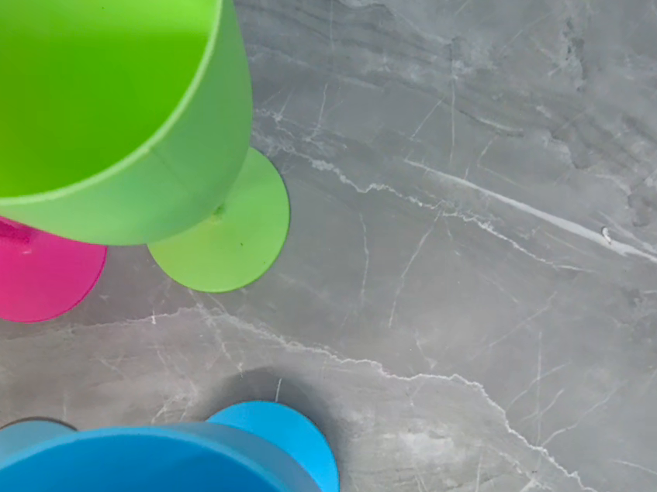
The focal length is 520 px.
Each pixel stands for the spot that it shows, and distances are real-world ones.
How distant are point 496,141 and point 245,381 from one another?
174mm

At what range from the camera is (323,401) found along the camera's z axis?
253mm

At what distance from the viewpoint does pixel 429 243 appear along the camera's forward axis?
267 millimetres

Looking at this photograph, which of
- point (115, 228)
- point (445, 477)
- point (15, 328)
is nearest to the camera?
point (115, 228)

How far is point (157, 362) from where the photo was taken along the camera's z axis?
0.853ft

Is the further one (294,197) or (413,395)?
(294,197)

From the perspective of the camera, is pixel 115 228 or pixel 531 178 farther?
pixel 531 178

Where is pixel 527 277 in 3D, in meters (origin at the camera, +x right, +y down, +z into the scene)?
(0.102, 0.016, 0.261)

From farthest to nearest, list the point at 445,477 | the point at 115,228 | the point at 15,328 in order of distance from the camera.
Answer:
the point at 15,328 > the point at 445,477 > the point at 115,228

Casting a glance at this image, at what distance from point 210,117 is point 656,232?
0.244 meters

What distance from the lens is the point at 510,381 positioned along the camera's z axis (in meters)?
0.251

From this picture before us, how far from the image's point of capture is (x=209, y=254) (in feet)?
0.876

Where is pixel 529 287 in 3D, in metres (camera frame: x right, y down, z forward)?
(0.103, 0.020, 0.260)

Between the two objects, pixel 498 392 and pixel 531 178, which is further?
pixel 531 178

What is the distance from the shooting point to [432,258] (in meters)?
0.265

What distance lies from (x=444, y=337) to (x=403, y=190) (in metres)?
0.074

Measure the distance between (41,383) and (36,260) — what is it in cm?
5.7

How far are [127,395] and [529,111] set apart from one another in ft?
0.809

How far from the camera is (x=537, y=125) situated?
277mm

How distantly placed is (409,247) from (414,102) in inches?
2.87

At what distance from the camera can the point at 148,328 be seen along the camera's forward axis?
0.263 meters

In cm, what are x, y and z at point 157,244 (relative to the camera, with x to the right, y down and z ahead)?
(-8.5, 0.1, 27.0)

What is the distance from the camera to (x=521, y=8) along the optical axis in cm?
29.0
